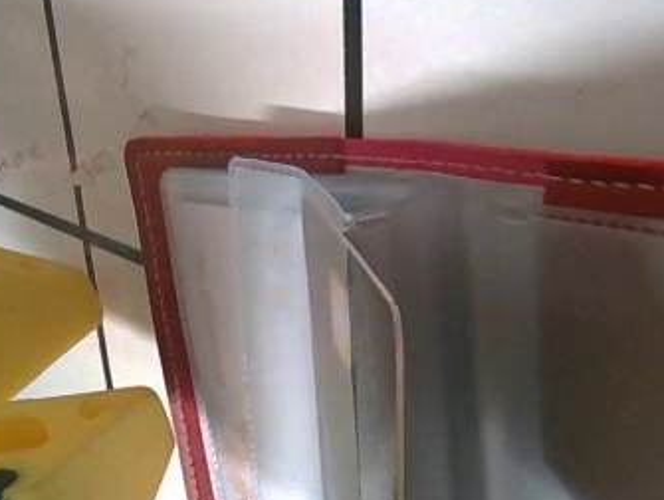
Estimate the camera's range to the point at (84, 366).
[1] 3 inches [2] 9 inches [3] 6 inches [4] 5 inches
2
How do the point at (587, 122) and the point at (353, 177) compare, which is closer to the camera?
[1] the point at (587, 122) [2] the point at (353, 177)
1
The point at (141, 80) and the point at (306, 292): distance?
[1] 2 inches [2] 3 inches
2
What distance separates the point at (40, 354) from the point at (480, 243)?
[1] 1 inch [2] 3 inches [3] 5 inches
3
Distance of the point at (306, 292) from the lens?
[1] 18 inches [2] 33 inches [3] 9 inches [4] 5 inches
4
